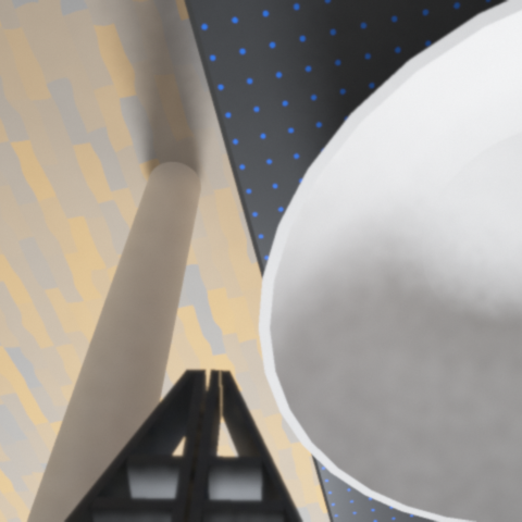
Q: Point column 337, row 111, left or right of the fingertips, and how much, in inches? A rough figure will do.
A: right: 1 inch
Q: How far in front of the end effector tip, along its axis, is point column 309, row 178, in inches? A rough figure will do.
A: 2 inches
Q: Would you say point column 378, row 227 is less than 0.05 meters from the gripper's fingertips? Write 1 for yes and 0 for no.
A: 0
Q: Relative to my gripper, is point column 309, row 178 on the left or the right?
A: right
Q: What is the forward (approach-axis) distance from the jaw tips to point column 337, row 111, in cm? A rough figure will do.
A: 11 centimeters
